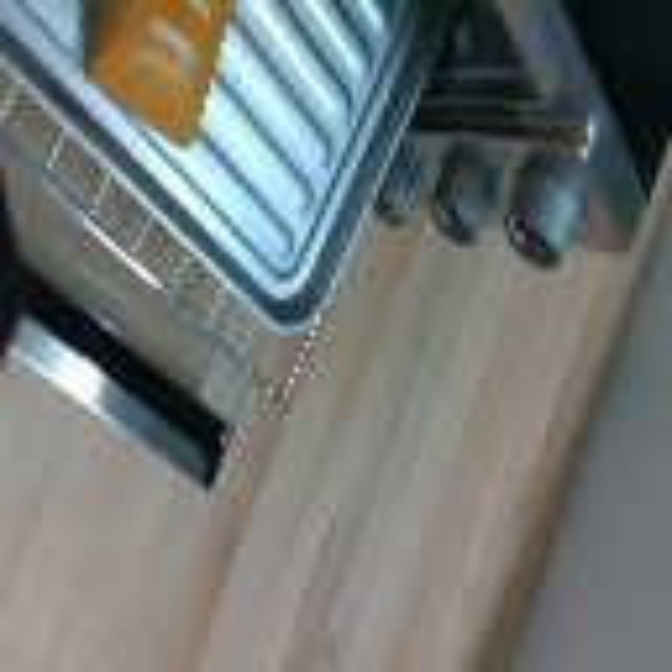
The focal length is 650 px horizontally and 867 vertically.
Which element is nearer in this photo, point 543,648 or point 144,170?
point 144,170

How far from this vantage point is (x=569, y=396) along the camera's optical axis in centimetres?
64.7

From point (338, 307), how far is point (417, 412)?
0.11 meters

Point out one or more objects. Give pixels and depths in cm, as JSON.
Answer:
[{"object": "ribbed pan", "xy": [301, 144], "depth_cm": 34.6}, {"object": "oven knobs", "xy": [475, 191], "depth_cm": 36.9}, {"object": "bread", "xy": [154, 60], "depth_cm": 27.4}]

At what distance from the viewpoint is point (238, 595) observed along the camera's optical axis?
0.47 m

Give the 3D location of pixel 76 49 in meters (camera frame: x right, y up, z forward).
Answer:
(-0.116, 0.095, 0.292)

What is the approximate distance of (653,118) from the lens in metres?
0.32

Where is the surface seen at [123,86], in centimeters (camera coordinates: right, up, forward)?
(-9.1, 7.9, 27.9)

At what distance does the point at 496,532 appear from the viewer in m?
0.62

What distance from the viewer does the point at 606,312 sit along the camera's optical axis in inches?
26.00

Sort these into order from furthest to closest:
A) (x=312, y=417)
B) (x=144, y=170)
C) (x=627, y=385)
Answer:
1. (x=627, y=385)
2. (x=312, y=417)
3. (x=144, y=170)

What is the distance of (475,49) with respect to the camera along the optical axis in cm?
36.0

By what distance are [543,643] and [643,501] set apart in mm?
139

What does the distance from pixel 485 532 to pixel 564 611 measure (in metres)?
0.10

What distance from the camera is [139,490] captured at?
0.41 metres

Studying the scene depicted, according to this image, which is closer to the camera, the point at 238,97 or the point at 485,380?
the point at 238,97

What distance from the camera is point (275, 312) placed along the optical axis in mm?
349

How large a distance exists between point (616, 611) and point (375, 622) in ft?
0.76
